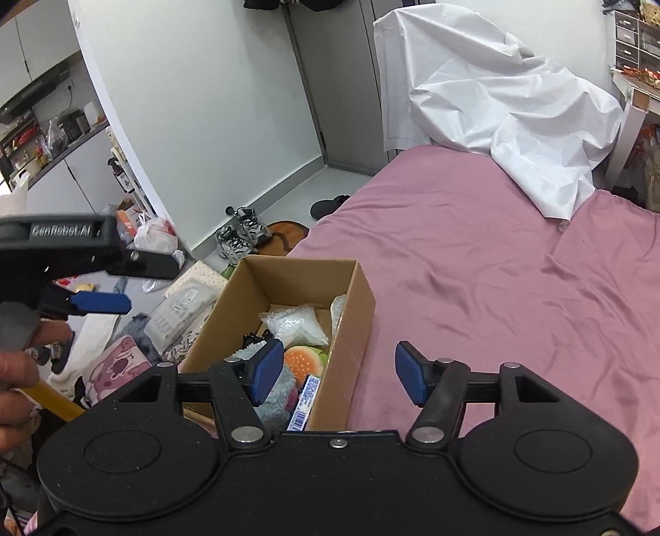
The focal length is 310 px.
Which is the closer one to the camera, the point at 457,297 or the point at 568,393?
the point at 568,393

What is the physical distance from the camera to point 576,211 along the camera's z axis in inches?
14.74

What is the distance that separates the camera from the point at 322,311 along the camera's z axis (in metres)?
0.380

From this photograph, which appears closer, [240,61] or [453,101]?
[453,101]

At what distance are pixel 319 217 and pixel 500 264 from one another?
3.192 feet

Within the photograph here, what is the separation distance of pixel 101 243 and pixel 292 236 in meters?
1.141

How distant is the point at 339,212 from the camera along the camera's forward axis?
0.517 metres

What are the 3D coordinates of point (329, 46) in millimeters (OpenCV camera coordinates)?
(-39, -990, 1085)

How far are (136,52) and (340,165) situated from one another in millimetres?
1163

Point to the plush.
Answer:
[276,396]

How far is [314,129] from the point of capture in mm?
1495

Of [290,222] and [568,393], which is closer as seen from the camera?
[568,393]

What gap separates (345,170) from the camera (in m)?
1.559

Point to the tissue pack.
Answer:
[307, 402]

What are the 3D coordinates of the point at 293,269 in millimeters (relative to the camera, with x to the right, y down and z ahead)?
(-51, -4, 344)

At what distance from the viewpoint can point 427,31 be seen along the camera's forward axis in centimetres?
55.3

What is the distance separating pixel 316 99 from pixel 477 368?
1.470 m

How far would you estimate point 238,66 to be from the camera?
104.7 cm

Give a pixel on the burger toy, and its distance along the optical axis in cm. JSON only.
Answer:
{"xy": [302, 360], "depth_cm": 30.6}

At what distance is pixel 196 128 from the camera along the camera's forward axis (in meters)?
1.046
